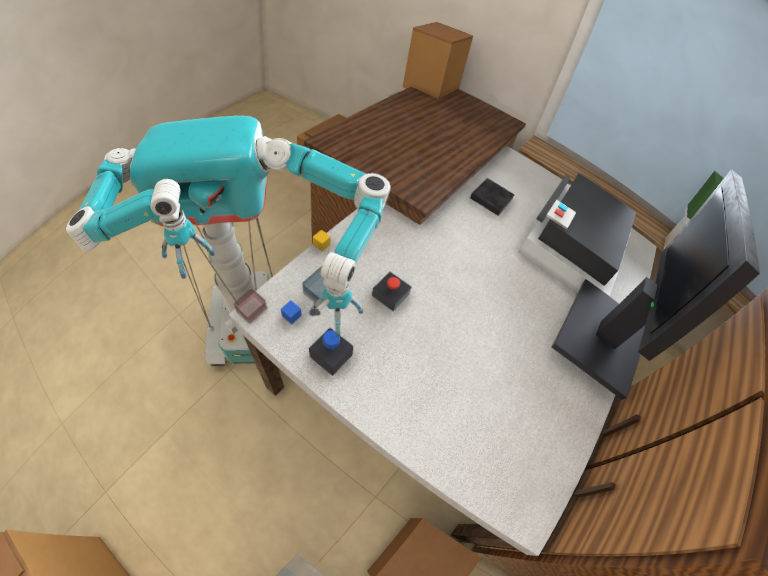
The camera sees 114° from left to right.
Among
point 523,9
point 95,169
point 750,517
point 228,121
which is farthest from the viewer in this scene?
point 95,169

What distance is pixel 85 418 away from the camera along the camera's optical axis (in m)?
1.62

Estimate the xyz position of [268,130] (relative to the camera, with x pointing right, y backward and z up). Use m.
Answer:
(-1.024, -3.138, 1.397)

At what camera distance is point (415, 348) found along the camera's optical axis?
4.233 feet

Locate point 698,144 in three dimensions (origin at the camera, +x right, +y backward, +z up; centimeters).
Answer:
(167.1, -148.0, 76.2)

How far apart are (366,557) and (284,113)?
352.7 cm

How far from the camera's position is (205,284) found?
7.241ft

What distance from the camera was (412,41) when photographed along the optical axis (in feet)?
6.25

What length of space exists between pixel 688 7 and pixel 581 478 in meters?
2.13

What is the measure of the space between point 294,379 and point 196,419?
3.086ft

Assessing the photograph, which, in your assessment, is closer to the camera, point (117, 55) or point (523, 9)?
point (523, 9)

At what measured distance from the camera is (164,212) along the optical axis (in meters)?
0.80

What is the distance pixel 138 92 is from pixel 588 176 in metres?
3.38

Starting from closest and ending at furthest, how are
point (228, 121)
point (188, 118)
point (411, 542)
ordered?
point (228, 121), point (411, 542), point (188, 118)

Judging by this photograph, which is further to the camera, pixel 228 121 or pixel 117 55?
pixel 117 55

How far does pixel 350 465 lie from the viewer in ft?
5.75

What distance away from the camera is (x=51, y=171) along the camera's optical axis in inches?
84.20

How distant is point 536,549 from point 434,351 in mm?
750

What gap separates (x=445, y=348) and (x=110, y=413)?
1.81 metres

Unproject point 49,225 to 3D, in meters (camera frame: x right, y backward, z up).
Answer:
(-2.715, -2.290, 0.507)

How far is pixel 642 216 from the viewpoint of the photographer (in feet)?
6.32

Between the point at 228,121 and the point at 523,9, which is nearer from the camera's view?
the point at 228,121

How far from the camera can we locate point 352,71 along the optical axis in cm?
279.5
